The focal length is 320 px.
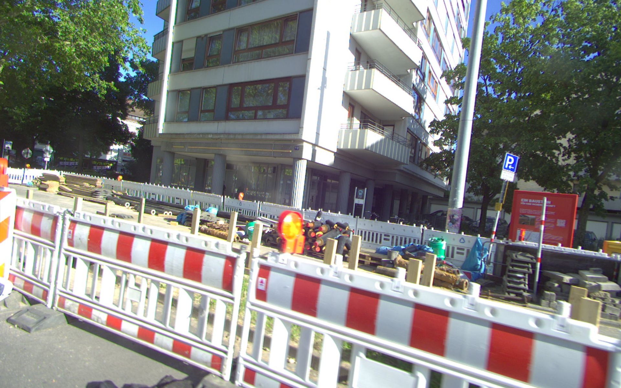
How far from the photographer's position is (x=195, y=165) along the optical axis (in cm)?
2169

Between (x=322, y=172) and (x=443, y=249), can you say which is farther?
(x=322, y=172)

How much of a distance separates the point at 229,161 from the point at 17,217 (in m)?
16.4

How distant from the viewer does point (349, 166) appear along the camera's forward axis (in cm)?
1737

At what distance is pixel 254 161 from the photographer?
1819cm

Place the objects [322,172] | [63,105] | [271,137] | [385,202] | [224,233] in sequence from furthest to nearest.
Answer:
[63,105] → [385,202] → [322,172] → [271,137] → [224,233]

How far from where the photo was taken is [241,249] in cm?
886

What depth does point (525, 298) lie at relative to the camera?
6509mm

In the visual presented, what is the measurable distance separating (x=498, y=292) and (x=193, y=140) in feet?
51.5

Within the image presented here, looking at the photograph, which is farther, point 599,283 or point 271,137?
point 271,137

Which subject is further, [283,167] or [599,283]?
[283,167]

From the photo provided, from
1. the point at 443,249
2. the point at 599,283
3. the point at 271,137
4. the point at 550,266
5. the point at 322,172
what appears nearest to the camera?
the point at 599,283

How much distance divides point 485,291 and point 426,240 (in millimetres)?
2315

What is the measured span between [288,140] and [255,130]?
2.00 metres

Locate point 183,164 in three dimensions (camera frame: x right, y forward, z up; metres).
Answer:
(-8.99, 22.42, 2.59)

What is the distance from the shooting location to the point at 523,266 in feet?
22.8

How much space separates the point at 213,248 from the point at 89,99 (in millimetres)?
32371

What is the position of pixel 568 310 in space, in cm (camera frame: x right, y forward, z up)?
(506, 631, -206)

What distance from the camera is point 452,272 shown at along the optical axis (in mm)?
7373

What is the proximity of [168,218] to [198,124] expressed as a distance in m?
5.81

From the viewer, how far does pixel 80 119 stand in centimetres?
3159

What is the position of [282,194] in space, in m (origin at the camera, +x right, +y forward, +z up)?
(-1.65, 17.76, 0.44)

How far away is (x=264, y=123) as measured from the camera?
14.6 m
